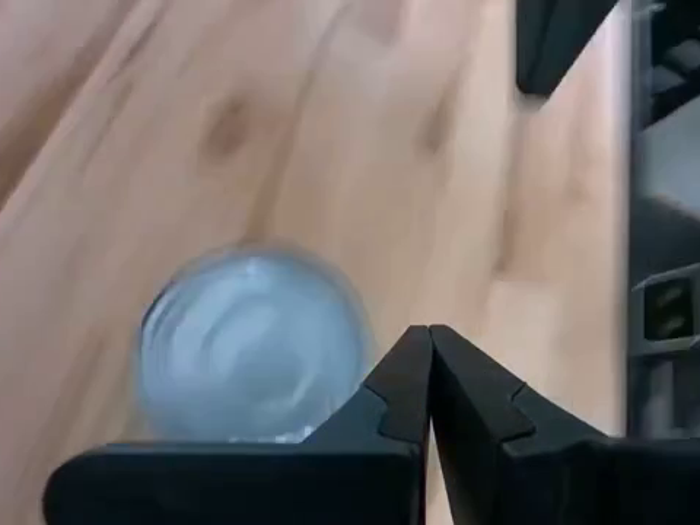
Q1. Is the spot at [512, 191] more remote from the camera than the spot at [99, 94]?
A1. Yes.

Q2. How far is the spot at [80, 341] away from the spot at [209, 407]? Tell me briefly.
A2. About 5.5 cm.

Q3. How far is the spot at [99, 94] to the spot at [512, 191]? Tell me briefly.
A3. Close to 22.3 cm.

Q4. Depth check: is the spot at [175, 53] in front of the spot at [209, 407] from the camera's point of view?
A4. No.

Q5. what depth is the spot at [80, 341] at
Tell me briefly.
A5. Depth: 18.9 cm.

